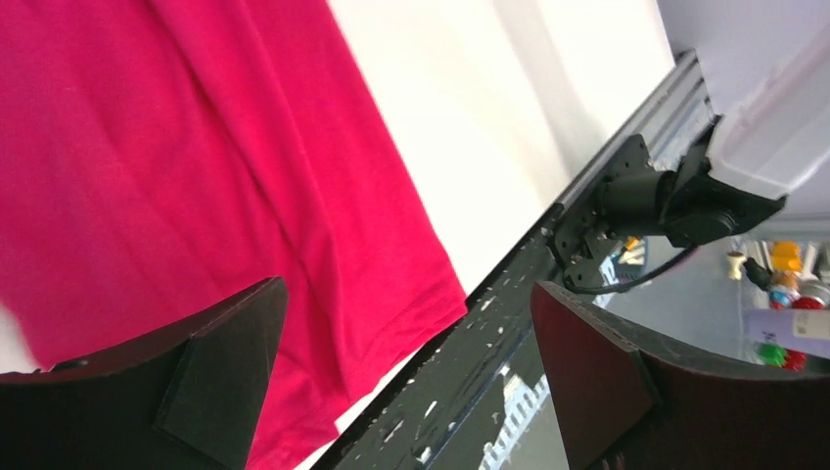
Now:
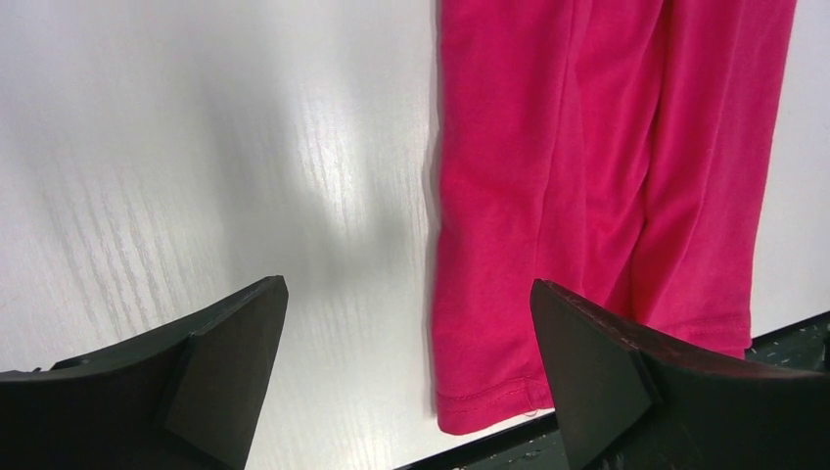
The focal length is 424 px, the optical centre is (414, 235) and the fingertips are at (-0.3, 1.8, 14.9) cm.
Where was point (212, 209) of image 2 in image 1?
out of view
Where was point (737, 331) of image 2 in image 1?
[448, 294]
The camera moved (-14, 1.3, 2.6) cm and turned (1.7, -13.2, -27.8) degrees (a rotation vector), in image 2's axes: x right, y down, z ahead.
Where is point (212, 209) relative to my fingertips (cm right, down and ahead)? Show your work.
Same point in image 1: out of view, so can't triangulate
Estimated depth ~ 16.8 cm
Right of the camera = (x - centre x) * depth / focal length = (212 - 414) * 16.8 / 424 = -8.0 cm
Down from the camera = (y - centre y) * depth / focal length = (209 - 235) * 16.8 / 424 = -1.0 cm
Offset = (right, down, depth) - fingertips = (-8.0, -1.0, 16.8) - (-0.3, 1.8, 14.9) = (-7.7, -2.8, 1.9) cm
If I closed now, would that point be between the fingertips? no
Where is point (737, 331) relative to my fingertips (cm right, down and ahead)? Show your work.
Same point in image 1: (448, 294)
Lens distortion: small
With the camera's turn undone = (448, 294) rotated by (-1.7, 13.2, 27.8) degrees = (510, 342)
Shift in x = 510 - 737 = -227 px
Pixels from centre = 510 - 414 = 96 px
Depth = (focal length * move right - pixels from centre * move ahead) / shift = (424 * (-14) - 96 * 2.6) / (-227) = (-5936 - 249.6) / (-227) = -6185.6 / (-227) = 27.2 cm
Right of the camera ~ 21.0 cm
Down from the camera ~ 6.2 cm
Offset = (right, down, depth) - fingertips = (21.0, 6.2, 27.2) - (-0.3, 1.8, 14.9) = (21.3, 4.4, 12.3) cm
If I closed now, would that point be between the fingertips? no
